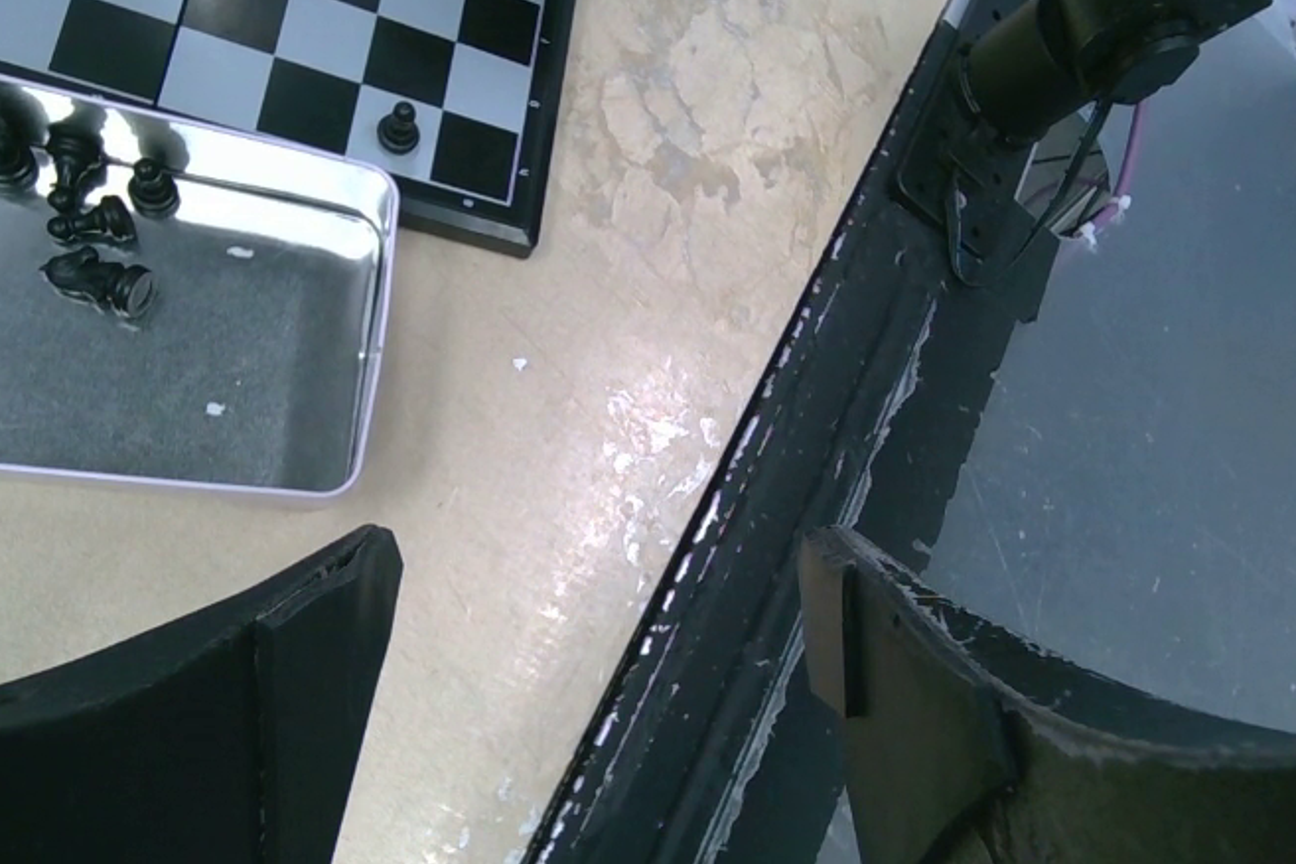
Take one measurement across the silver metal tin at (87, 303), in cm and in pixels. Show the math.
Physical size ≈ 12.0 cm
Edges: (76, 475), (102, 102)
Size in the image = √((102 - 76)² + (475 - 102)²) = 374 px
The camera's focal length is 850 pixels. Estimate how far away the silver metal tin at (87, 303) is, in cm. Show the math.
Distance from the camera = focal length × physical size / size in the image = 850 × 12.0 / 374 = 27.3 cm
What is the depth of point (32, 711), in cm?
6.8
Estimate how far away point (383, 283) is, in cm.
29.5
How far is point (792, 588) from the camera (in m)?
0.372
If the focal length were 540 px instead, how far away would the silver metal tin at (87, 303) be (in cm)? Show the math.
Distance from the camera = focal length × physical size / size in the image = 540 × 12.0 / 374 = 17.3 cm
